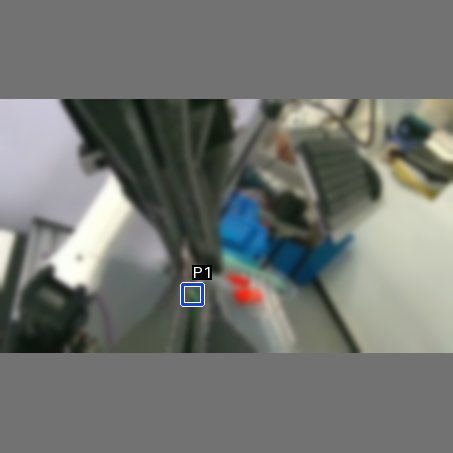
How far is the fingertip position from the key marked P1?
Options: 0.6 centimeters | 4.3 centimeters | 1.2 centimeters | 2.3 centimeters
2.3 centimeters
